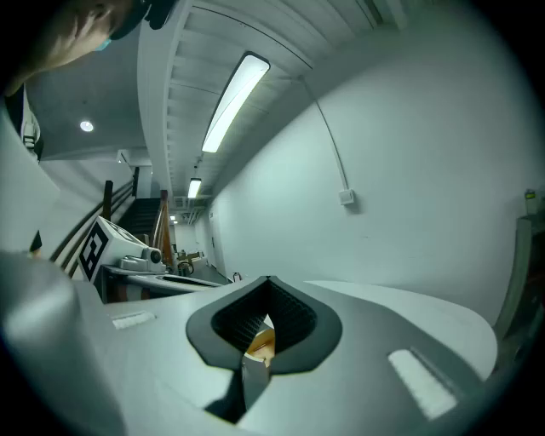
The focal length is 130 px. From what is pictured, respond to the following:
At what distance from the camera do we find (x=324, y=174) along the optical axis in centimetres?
86.7

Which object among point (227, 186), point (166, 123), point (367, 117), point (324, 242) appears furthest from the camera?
point (227, 186)

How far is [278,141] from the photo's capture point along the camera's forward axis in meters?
1.205

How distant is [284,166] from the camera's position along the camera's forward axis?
1.178 metres

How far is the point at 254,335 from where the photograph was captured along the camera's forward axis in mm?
86

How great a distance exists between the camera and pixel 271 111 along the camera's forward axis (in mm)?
1248

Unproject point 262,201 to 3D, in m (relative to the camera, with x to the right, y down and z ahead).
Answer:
(-0.095, -0.176, 1.509)

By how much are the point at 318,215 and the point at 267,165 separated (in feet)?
2.665

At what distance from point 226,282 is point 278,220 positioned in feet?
8.430

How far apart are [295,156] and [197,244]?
4.600 meters

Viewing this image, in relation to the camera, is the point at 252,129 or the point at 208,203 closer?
the point at 252,129

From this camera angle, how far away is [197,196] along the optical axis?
3.291 m

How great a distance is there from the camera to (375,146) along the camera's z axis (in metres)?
0.569

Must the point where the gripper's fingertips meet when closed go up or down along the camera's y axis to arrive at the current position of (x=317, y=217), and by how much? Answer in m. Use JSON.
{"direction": "up", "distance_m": 0.043}

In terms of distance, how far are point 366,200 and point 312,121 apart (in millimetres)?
738

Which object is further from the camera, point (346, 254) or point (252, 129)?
point (252, 129)

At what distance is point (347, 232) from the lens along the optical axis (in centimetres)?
76.9

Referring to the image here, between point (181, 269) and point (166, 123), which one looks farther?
point (181, 269)

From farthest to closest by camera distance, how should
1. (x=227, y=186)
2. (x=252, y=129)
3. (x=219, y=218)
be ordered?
(x=219, y=218) → (x=227, y=186) → (x=252, y=129)

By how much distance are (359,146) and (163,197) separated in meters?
3.393

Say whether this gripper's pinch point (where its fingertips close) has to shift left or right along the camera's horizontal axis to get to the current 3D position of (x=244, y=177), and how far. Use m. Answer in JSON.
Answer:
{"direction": "left", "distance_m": 0.373}

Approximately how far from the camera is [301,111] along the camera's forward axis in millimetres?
938

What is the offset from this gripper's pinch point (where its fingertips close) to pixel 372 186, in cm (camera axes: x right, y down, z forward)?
(59.7, -22.3, 51.8)

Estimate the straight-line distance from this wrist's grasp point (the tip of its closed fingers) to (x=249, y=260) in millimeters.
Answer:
1925

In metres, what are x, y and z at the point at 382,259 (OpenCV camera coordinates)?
(0.656, 0.252, 0.595)

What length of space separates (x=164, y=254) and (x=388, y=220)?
135.24 inches

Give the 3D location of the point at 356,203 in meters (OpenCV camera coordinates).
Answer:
(0.531, -0.082, 0.714)
